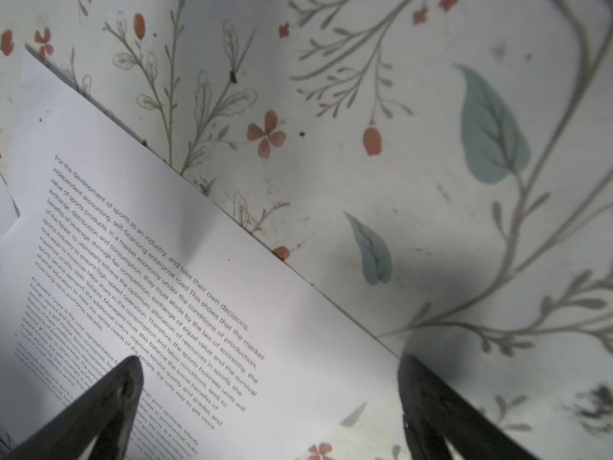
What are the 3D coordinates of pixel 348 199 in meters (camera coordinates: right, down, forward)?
(0.013, -0.010, 0.091)

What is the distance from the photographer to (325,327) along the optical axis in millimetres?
105

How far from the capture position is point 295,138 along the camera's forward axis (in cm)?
8.9

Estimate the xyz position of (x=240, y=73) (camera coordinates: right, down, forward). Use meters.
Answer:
(-0.024, -0.052, 0.087)

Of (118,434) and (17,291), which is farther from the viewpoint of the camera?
(17,291)

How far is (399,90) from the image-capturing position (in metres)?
0.080

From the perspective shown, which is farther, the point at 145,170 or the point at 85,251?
the point at 85,251

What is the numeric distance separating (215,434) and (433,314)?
4.97 inches

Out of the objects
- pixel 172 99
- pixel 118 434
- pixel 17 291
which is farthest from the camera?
pixel 17 291

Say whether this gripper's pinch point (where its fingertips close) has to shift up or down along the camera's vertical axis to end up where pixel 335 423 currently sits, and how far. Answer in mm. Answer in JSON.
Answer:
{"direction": "down", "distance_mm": 29}

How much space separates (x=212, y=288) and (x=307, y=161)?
68 millimetres

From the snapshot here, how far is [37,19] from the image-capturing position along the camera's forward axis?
0.321ft

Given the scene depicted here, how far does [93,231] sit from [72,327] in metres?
0.070

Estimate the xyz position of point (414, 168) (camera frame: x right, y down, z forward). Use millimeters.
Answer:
(32, -18, 85)

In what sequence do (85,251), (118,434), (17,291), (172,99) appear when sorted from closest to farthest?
1. (118,434)
2. (172,99)
3. (85,251)
4. (17,291)

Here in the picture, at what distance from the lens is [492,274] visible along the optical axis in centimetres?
8.8

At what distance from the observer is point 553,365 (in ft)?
0.299

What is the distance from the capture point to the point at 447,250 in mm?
89

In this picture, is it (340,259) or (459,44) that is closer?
(459,44)

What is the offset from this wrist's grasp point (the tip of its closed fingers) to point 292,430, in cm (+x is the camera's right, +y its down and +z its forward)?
(0.7, 3.9, 2.8)

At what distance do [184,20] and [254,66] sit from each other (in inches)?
1.25

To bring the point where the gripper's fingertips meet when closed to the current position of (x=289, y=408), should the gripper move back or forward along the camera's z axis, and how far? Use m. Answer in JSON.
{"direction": "forward", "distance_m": 0.025}

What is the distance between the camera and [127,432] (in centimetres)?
7.8

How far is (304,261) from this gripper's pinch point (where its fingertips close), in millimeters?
40

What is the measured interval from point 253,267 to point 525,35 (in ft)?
0.338

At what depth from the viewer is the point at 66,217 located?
4.82 inches

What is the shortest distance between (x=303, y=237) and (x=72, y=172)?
0.120m
